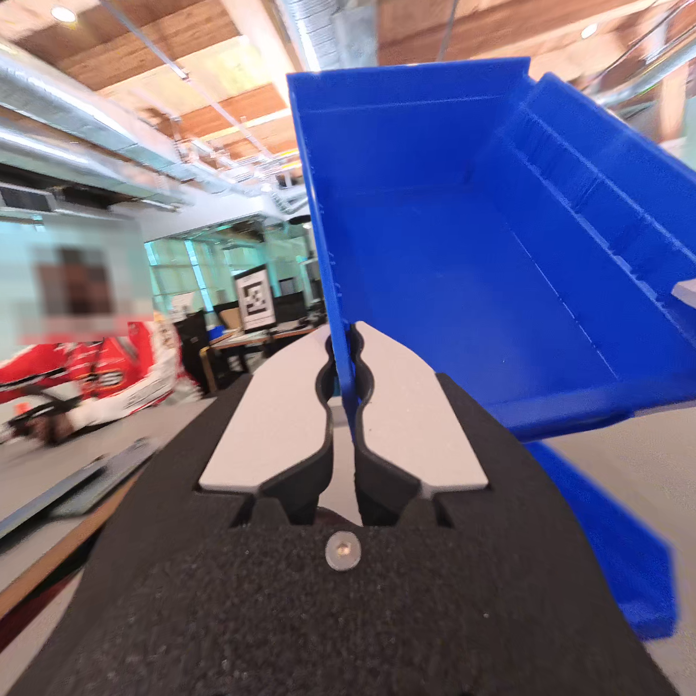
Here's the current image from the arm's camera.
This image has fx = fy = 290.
1. Work out how far the empty blue bin at <471, 282> is from the camera's viewpoint. Report lengths in metres.
0.26 m.
2. Quick check: how far is the point at <42, 509> from the empty blue bin at <471, 282>, in metres?
roughly 0.79 m
3. Distance of the point at <251, 299> relative to the point at <681, 106>, in metres?
The distance is about 6.30 m.
4. Work out how far the point at <13, 172> is from the point at <211, 25>. Report lengths in metres.
That's roughly 3.49 m.
5. Depth estimate for the point at <13, 172>, please. Report lengths in metres.
Roughly 3.79 m from the viewpoint.
6. I need to know: is the point at <42, 509> nearer the camera than the point at <251, 299> is?
yes
7. So how far away from us is the point at <559, 25> in this picture, in metres?
About 3.13 m.
